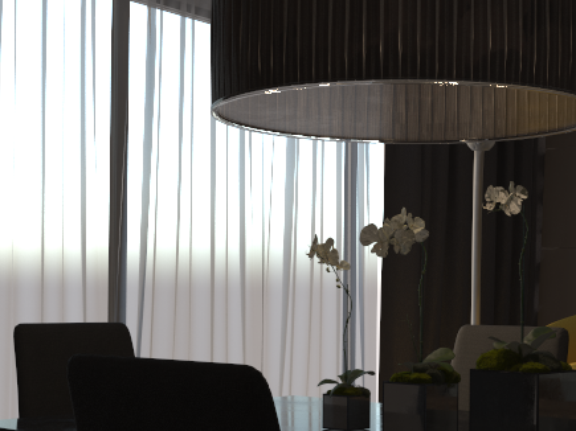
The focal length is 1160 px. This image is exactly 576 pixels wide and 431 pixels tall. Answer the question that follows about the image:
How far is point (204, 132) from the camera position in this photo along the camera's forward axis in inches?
233

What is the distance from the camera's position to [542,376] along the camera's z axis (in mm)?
2065

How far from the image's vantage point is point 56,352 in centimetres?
306

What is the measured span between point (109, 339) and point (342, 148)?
375 centimetres

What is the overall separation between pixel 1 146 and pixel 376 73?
10.6 ft

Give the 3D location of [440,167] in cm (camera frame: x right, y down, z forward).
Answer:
(92, -29, 704)

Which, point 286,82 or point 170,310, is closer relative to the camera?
point 286,82

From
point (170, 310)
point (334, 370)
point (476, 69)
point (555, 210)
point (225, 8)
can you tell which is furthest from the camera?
point (555, 210)

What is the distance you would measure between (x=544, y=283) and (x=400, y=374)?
5956 millimetres

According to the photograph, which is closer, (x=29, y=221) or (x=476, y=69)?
(x=476, y=69)

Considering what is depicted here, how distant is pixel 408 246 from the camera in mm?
2200

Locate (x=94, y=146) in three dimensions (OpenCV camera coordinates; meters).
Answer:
(-0.86, -0.31, 5.31)

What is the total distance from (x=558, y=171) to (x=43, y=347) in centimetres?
561

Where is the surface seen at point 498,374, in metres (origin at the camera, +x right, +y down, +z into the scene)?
(0.39, 0.29, 2.11)

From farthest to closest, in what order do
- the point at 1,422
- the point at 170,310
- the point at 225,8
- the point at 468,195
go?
the point at 468,195
the point at 170,310
the point at 1,422
the point at 225,8

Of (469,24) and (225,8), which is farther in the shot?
(225,8)

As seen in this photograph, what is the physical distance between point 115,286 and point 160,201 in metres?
0.53

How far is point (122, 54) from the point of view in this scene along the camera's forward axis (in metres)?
5.50

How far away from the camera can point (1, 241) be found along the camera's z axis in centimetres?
493

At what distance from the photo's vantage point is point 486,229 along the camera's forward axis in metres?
7.44

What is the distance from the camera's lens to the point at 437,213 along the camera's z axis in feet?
23.0

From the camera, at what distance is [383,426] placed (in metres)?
2.32

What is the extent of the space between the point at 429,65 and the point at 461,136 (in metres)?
0.74
